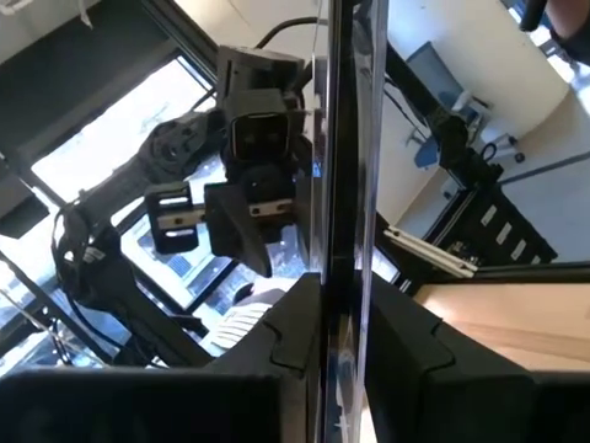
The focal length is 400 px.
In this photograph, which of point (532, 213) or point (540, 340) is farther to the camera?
point (532, 213)

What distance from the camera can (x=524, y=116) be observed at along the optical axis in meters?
2.83

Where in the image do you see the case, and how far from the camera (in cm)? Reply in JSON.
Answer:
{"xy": [341, 283], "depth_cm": 8.8}

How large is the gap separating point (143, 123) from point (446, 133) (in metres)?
2.84

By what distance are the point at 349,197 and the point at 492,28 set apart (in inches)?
125.58

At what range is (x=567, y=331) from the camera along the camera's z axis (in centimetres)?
38.5

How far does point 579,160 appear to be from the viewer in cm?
213.8

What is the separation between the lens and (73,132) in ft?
9.61

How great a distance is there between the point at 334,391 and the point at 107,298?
49.7 cm

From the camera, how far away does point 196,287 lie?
10.268 feet

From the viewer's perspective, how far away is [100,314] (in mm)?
509

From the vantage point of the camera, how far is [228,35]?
9.570 ft

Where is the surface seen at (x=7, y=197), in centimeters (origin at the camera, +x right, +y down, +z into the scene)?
(-204.4, -17.1, 279.5)

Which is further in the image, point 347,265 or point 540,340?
point 540,340

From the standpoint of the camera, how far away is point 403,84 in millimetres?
713

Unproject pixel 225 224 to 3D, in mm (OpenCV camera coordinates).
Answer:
(-51, 2, 294)

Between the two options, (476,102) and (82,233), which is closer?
(82,233)

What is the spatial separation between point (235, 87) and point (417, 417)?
33.6 cm
